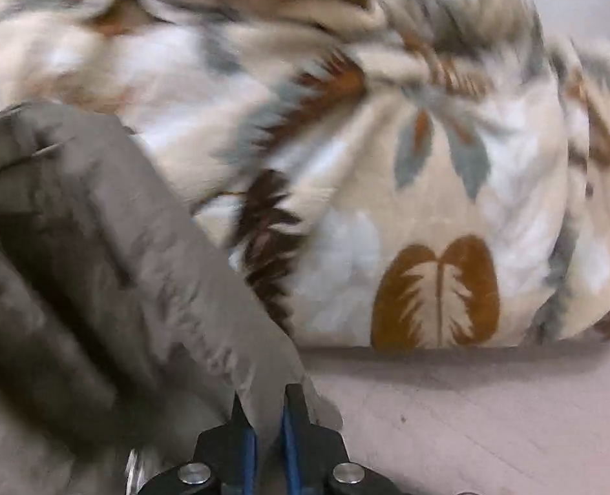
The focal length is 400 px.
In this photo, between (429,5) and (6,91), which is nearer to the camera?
(6,91)

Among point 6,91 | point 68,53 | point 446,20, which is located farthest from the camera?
point 446,20

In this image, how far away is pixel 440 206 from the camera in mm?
307

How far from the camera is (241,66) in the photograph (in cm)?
29.3

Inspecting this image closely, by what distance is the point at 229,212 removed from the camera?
284 millimetres

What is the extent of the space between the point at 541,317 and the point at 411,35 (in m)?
0.292

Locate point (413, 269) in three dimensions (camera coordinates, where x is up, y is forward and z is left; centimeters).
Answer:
(-1.6, 30.8, -8.6)

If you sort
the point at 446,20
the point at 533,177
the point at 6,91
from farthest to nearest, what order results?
1. the point at 446,20
2. the point at 533,177
3. the point at 6,91

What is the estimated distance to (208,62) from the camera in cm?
29.1

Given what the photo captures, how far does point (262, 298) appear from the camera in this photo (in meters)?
0.317

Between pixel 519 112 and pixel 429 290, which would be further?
pixel 519 112

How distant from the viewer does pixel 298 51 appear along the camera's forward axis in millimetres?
299

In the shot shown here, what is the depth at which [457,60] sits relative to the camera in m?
0.382

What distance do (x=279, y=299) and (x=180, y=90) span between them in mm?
188

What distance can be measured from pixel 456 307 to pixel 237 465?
0.891 feet

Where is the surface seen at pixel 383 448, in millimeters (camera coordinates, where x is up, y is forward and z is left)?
(-160, 289, -67)

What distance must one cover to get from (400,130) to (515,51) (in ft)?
0.796

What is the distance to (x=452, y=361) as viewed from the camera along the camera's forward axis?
0.365m

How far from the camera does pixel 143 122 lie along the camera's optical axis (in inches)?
11.35

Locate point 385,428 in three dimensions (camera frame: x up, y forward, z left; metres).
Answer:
(-0.150, 0.304, -0.071)

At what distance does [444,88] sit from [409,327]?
22.5 cm

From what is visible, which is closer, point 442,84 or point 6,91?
point 6,91

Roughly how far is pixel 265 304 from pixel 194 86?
186 mm
